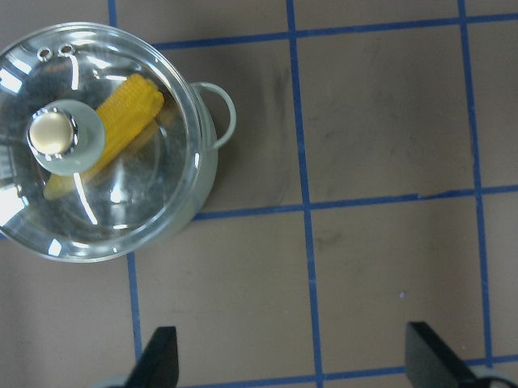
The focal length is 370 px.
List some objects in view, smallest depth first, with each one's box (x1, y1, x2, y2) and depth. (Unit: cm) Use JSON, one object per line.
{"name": "glass pot lid", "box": [0, 23, 202, 261], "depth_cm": 33.9}
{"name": "yellow corn", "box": [44, 74, 164, 200], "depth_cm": 40.9}

